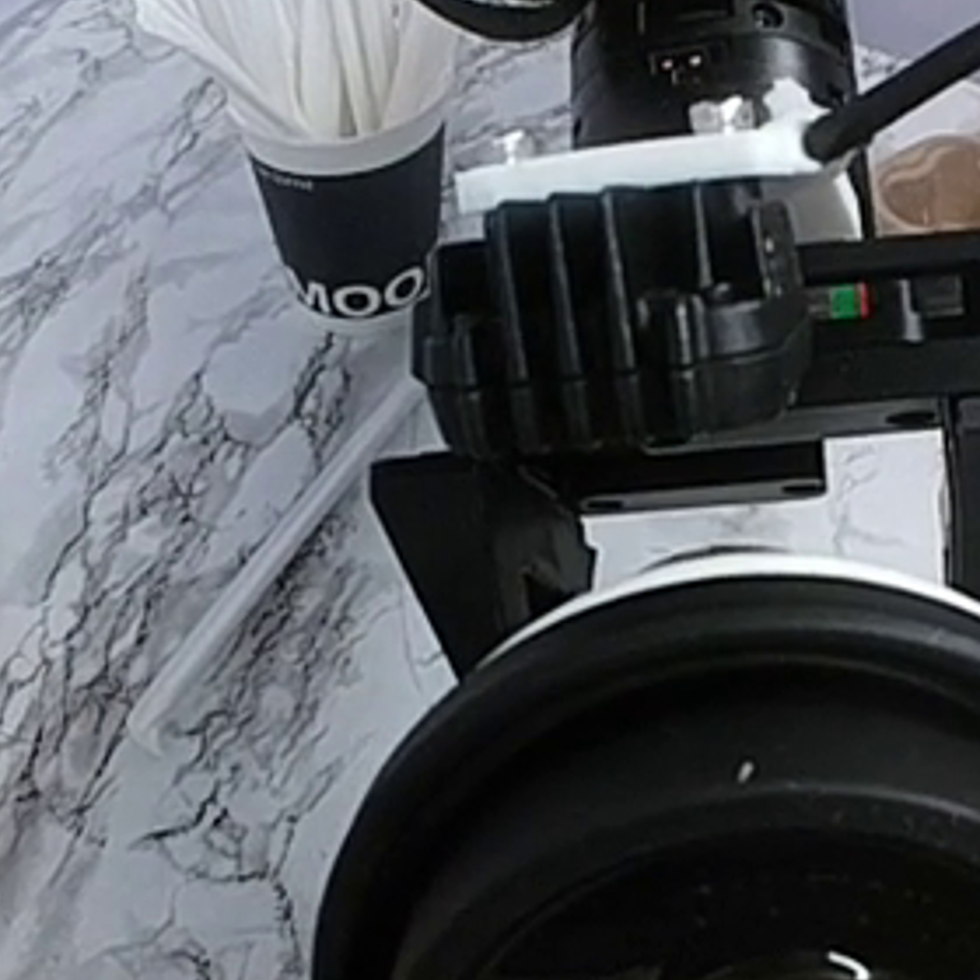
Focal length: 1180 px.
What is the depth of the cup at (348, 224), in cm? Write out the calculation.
Actual size ~ 6.7 cm
Opposite edges: (273, 233), (440, 215)
Size in pixels = sqrt((440 - 273)**2 + (233 - 215)**2) = 168 px
Distance = focal length * actual size / size in pixels = 1180 * 6.7 / 168 = 47.1 cm
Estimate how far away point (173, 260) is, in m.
0.515
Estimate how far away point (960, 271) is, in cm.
17.3
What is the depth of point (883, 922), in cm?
9.1
